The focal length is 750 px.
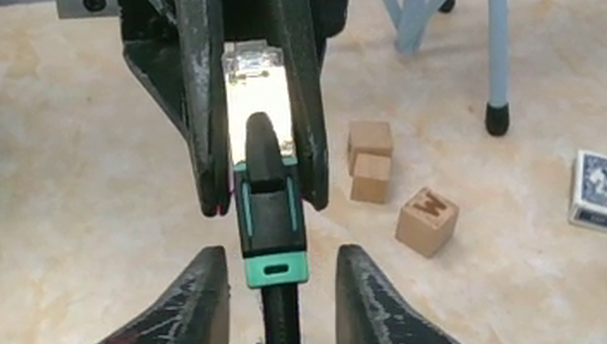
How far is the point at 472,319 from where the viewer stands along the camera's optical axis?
47.5 centimetres

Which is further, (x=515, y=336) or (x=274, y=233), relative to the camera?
(x=515, y=336)

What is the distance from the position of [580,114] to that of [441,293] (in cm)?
24.8

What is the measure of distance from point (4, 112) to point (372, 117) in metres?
0.30

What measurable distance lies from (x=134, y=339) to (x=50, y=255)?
422mm

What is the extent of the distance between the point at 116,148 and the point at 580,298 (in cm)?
35.1

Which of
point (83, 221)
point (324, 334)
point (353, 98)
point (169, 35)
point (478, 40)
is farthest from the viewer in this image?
point (478, 40)

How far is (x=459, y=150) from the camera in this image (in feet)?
1.95

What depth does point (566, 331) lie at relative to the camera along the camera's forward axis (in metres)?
0.47

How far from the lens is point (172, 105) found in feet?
0.57

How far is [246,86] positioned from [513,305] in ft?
1.29

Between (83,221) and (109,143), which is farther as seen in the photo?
(109,143)

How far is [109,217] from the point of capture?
0.52 metres

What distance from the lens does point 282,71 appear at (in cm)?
13.6

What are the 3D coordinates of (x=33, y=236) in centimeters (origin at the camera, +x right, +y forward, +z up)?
(-18.2, 50.2, -4.3)

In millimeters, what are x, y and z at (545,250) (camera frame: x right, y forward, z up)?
(170, 522, -55)

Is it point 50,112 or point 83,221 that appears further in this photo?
point 50,112

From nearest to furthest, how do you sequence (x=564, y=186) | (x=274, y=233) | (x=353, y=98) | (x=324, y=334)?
(x=274, y=233) → (x=324, y=334) → (x=564, y=186) → (x=353, y=98)

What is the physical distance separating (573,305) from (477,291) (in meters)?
0.06

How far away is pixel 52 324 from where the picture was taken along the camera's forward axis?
1.486ft

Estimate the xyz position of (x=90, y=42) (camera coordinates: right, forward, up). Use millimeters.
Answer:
(-193, 672, 118)

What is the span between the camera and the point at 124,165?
557mm

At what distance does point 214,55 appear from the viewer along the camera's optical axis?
5.37 inches
